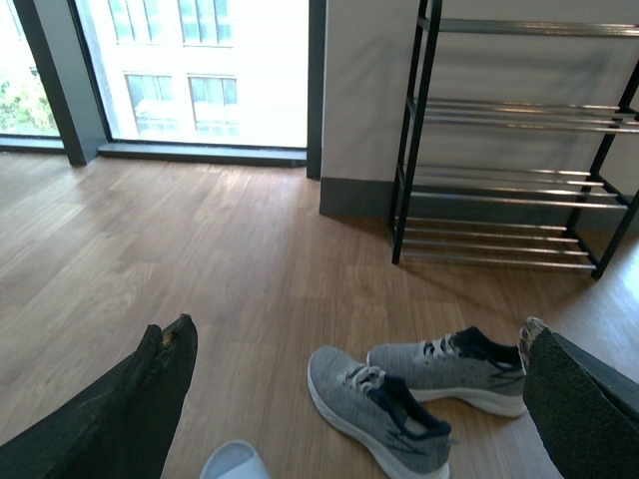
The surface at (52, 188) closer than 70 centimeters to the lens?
no

